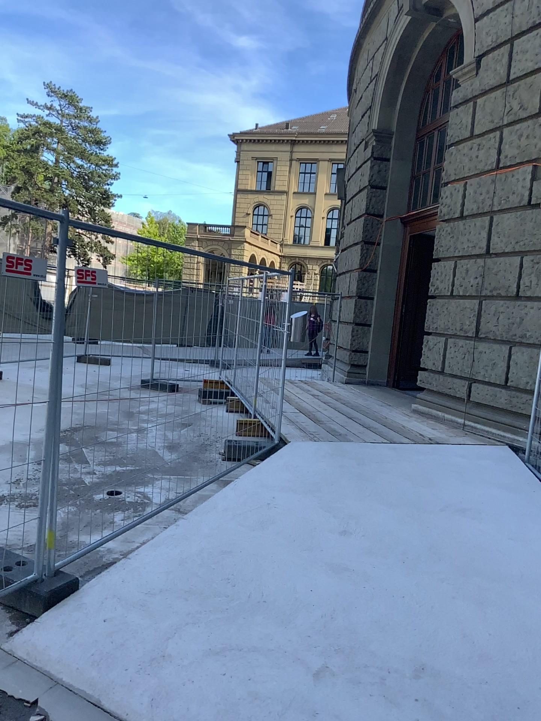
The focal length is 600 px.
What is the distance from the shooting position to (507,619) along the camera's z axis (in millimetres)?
3025

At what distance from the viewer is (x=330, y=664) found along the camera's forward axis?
2.60 metres

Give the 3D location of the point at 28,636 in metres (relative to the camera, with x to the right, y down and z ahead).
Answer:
(-1.06, 1.25, 2.64)

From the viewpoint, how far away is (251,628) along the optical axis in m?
2.82

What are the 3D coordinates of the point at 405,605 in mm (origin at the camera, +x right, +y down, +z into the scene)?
(702, 1303, 3086)

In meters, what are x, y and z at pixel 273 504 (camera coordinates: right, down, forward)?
(0.03, 1.10, 4.34)

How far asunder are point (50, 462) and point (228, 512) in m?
1.50

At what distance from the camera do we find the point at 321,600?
10.2 ft

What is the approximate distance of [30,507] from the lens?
13.8 feet

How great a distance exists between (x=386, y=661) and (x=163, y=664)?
0.97 meters

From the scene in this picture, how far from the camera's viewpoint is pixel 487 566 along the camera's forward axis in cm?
358

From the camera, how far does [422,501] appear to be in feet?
15.0

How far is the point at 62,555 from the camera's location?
3502 millimetres

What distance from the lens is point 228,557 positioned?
11.4 ft
